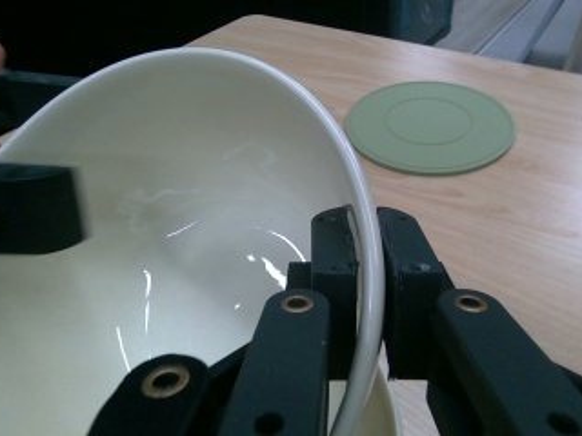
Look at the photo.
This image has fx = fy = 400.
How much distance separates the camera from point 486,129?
Looks like 34.8 centimeters.
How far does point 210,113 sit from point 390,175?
Around 20.8 centimeters, point to point.
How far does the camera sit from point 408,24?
Estimated at 158.6 centimeters.
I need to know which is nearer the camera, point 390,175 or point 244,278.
Point 244,278, by the look of it.
